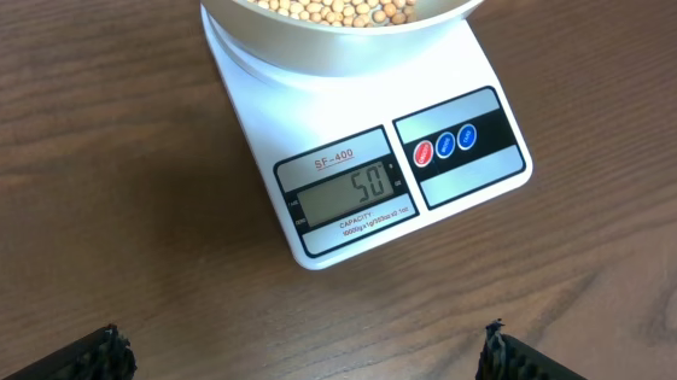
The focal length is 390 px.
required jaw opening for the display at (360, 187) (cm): 2.0
